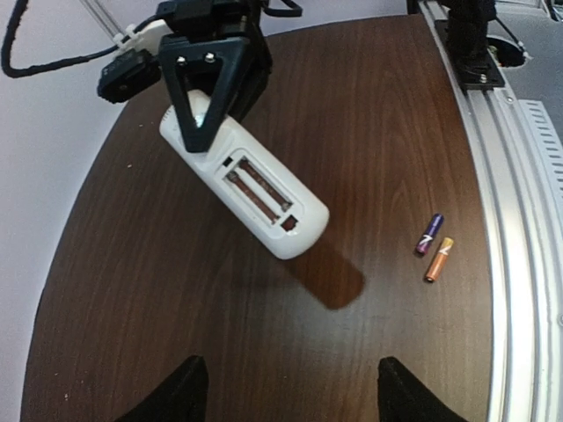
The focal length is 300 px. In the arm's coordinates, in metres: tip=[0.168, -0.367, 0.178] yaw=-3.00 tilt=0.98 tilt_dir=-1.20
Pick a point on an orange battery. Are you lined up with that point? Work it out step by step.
Orange battery: at (433, 272)
Spot straight below the gripper: (353, 371)
Error right in the picture ≈ 0.079 m
Error up in the picture ≈ 0.079 m
Picture right, in the arm's axes = (cos(yaw), sin(yaw)) = (cos(-3.00), sin(-3.00)) = (-0.990, -0.141)
Picture up, in the arm's axes = (-sin(yaw), cos(yaw)) = (0.141, -0.990)
Move = error right · picture right + error up · picture up = 0.079 · (-0.990, -0.141) + 0.079 · (0.141, -0.990) = (-0.067, -0.089) m
Target = tip + move = (0.168, -0.367) + (-0.067, -0.089) = (0.101, -0.456) m
Distance to move = √((-0.067)² + (-0.089)²) = 0.111 m
Lined up (within 0.02 m)? 0.111 ≥ 0.02, so no
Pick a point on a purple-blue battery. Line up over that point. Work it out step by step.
Purple-blue battery: at (423, 246)
Spot straight below the gripper: (353, 371)
Error right in the picture ≈ 0.075 m
Error up in the picture ≈ 0.106 m
Picture right, in the arm's axes = (cos(yaw), sin(yaw)) = (cos(-3.00), sin(-3.00)) = (-0.990, -0.141)
Picture up, in the arm's axes = (-sin(yaw), cos(yaw)) = (0.141, -0.990)
Move = error right · picture right + error up · picture up = 0.075 · (-0.990, -0.141) + 0.106 · (0.141, -0.990) = (-0.059, -0.116) m
Target = tip + move = (0.168, -0.367) + (-0.059, -0.116) = (0.109, -0.483) m
Distance to move = √((-0.059)² + (-0.116)²) = 0.130 m
Lined up before the move (within 0.02 m)? 0.130 ≥ 0.02, so no
